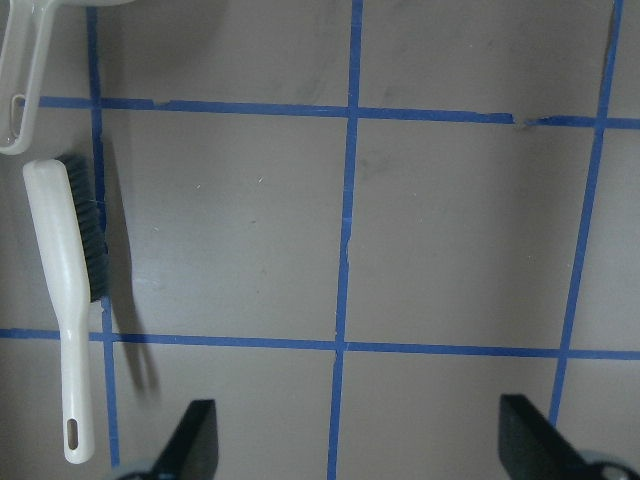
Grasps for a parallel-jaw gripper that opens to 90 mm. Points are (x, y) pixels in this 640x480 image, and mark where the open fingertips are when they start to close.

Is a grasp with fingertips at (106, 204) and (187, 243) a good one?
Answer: No

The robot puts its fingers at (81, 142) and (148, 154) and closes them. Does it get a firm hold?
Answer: No

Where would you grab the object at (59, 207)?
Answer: [[48, 310], [122, 295]]

